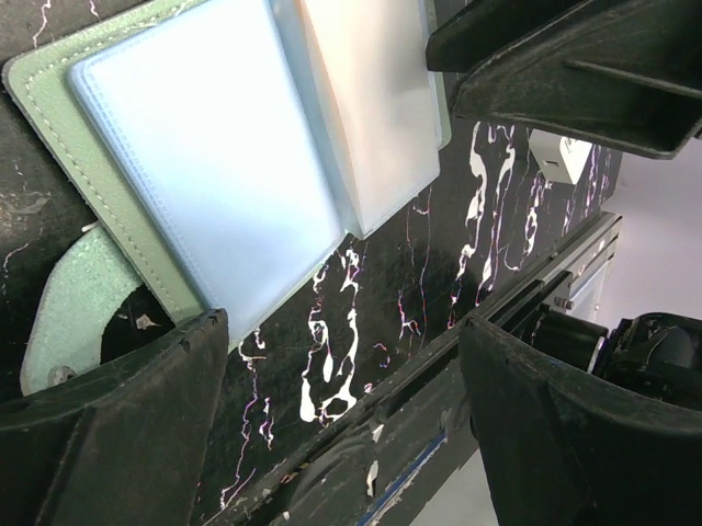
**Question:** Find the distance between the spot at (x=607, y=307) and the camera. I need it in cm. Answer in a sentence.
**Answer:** In this image, the depth of the spot at (x=607, y=307) is roughly 68.2 cm.

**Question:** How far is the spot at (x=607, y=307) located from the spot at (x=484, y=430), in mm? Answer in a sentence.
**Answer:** The direct distance between the spot at (x=607, y=307) and the spot at (x=484, y=430) works out to 653 mm.

